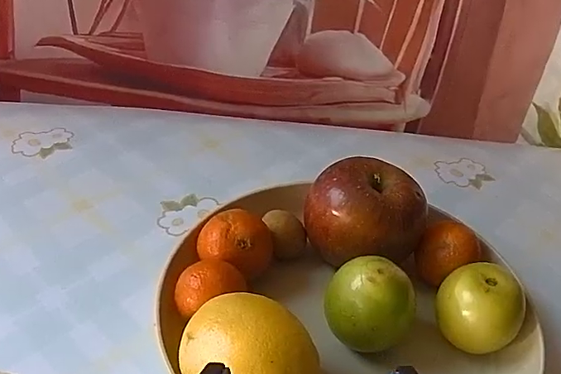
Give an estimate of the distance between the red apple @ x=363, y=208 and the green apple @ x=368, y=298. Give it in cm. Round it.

about 5 centimetres

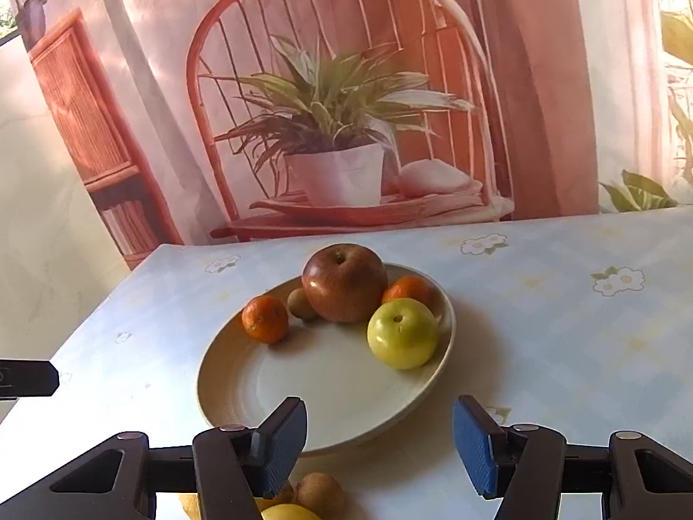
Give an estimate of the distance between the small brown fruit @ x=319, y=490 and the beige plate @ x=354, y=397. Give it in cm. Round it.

about 9 centimetres

